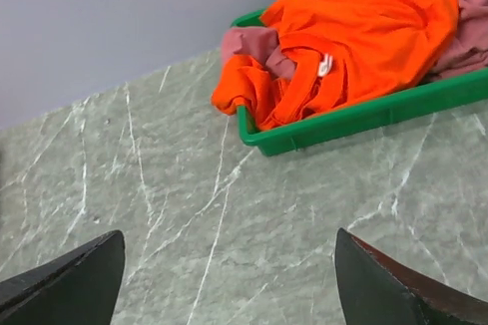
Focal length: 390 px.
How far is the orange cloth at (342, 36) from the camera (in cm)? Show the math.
Physical span: about 31.0 cm
Opposite edges: (222, 73), (457, 2)
Span in pixels = sqrt((457 - 222)^2 + (73 - 2)^2) = 245 px
Distance from the camera = focal length * physical span / span in pixels = 390 * 31.0 / 245 = 49.3 cm
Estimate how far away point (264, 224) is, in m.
0.50
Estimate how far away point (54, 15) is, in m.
0.63
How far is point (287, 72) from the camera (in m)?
0.57
